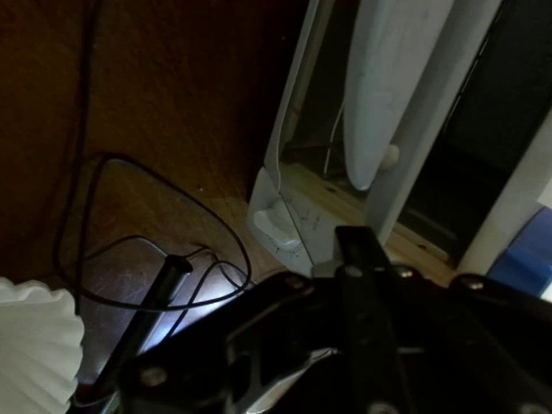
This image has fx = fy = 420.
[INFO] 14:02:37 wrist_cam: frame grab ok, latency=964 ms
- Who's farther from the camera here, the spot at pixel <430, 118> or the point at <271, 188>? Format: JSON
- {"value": "point at <271, 188>"}
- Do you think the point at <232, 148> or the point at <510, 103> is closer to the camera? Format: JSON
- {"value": "point at <232, 148>"}
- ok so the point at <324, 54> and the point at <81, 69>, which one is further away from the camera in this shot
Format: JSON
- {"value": "point at <324, 54>"}
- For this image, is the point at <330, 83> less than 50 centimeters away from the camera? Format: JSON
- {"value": true}
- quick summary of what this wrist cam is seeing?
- A dim view of a brown surface with a looped black cable, a lit black stick-like object, a white scalloped item, a pale appliance-like object with a knob, and the black gripper at the bottom.
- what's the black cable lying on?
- the brown wooden-looking surface
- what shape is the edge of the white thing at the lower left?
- wavy, scalloped
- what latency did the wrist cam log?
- 964 ms
